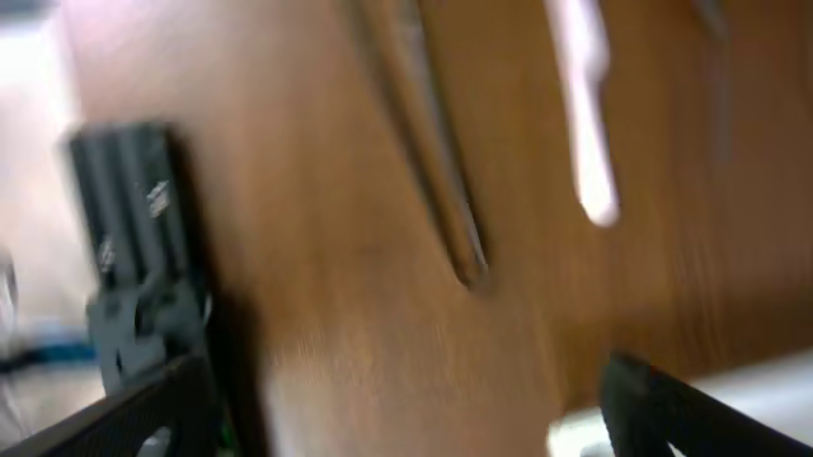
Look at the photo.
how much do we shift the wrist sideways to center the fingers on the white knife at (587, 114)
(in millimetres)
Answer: 122 to the right
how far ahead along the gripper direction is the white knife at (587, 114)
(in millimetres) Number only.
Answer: 214
